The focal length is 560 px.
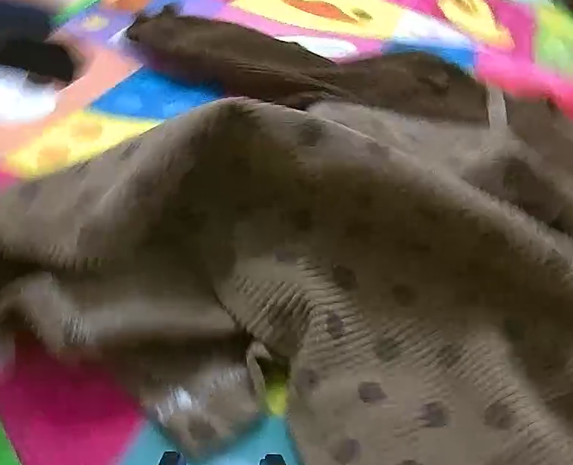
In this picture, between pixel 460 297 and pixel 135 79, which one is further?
pixel 135 79

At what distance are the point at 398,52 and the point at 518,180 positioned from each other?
0.20 m

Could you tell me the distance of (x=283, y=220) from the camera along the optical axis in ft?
0.68

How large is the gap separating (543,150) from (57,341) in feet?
1.05

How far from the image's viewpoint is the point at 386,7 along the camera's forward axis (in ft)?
2.36

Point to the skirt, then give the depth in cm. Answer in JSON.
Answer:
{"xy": [402, 291], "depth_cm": 19.9}

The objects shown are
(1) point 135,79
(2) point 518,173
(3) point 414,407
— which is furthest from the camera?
(1) point 135,79

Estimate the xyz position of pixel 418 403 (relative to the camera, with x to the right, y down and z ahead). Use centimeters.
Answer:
(4.5, 5.6, 17.9)

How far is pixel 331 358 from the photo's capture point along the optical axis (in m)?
0.19

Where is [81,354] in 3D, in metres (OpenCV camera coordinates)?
(-0.082, 0.047, 0.210)

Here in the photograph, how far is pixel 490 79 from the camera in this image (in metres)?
0.47

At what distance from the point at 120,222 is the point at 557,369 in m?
0.17

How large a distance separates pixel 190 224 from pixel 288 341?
0.190 ft

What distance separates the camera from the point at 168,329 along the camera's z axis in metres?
0.20

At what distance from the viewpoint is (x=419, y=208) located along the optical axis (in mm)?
191

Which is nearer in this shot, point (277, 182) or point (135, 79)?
point (277, 182)

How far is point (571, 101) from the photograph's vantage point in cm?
45.1

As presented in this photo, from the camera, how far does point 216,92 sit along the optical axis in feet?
1.45
